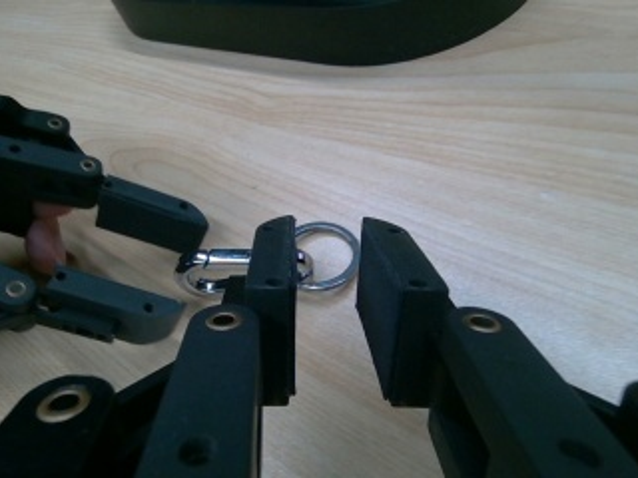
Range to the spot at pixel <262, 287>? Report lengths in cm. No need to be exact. 7 centimeters.
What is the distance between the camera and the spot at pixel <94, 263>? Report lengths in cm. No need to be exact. 18 centimeters.
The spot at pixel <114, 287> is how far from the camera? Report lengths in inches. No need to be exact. 5 inches.
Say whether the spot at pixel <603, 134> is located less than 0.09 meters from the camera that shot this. No.
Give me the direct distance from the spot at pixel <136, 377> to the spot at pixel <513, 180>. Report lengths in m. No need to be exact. 0.15 meters.
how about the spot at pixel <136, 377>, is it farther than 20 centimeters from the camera No.
